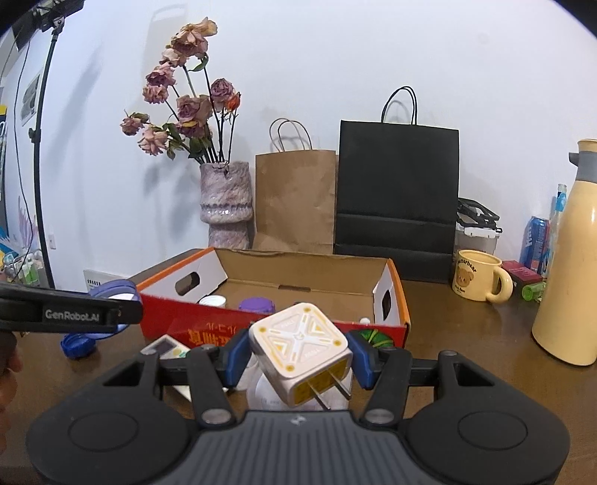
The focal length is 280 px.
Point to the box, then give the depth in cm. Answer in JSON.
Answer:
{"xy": [178, 321], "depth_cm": 29.9}

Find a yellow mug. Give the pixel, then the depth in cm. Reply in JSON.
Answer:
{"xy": [479, 275], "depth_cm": 43.2}

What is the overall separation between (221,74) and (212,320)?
2.329 feet

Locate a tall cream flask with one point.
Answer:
(570, 261)

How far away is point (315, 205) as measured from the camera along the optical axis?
2.001 feet

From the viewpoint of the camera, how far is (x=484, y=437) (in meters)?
0.041

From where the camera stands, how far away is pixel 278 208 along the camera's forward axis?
64.4 cm

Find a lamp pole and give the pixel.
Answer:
(37, 149)

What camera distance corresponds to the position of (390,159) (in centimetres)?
50.1

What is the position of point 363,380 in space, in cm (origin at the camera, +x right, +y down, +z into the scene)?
(2.5, 4.3, 10.0)

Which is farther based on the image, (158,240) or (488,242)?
(158,240)

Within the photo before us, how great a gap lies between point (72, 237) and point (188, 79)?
0.981m

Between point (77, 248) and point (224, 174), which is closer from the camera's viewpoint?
point (224, 174)

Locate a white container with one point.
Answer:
(268,392)

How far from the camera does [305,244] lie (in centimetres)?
63.3

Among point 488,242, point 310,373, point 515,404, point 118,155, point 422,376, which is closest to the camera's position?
point 515,404

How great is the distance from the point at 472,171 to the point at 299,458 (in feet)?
2.322

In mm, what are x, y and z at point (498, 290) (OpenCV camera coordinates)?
(385, 41, 435)

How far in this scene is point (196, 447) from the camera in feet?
0.143

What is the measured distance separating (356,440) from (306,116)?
701mm

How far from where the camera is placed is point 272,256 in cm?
49.4

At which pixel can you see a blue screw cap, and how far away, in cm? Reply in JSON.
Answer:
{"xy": [76, 345], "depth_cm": 25.7}

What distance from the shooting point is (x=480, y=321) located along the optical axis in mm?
376
